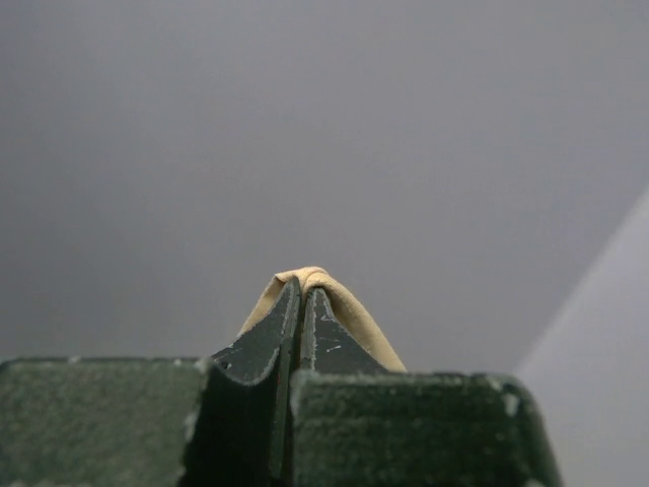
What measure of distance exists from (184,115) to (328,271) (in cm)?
38.3

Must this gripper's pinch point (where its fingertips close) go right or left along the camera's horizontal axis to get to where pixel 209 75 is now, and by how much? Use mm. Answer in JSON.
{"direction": "left", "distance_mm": 166}

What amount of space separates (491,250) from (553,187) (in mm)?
172

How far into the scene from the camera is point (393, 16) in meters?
0.601

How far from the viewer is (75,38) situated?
545mm

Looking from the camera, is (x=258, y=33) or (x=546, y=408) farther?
(x=546, y=408)

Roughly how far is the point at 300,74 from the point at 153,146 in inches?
10.20

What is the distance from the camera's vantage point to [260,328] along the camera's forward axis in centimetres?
10.0

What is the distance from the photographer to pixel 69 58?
0.555 meters

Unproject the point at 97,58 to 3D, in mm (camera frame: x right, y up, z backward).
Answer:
(-322, 268, -561)

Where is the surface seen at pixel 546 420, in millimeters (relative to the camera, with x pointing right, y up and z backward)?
(531, -415, -935)

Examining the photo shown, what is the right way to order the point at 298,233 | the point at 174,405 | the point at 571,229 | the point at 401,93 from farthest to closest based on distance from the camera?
the point at 571,229 > the point at 298,233 > the point at 401,93 > the point at 174,405

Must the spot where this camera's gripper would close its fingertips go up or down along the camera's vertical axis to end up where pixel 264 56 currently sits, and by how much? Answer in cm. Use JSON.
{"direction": "up", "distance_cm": 30.4}

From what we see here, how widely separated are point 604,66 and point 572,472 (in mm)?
823

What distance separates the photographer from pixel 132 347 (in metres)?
0.795

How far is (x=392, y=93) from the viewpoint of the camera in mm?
653

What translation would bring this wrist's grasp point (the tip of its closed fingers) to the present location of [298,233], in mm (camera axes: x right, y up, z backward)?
(-40, 41, -593)

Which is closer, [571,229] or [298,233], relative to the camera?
[298,233]

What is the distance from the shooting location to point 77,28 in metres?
0.541

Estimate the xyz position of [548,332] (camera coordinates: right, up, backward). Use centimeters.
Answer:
(55.9, -21.4, -97.8)

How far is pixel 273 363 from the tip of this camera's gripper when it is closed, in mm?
74

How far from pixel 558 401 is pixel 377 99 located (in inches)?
31.60

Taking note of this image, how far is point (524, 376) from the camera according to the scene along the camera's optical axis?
39.95 inches

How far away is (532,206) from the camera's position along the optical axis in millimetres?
803

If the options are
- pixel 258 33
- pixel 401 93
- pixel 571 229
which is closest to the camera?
pixel 258 33

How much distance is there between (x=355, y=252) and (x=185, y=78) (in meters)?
0.423

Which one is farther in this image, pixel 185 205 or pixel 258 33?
pixel 185 205
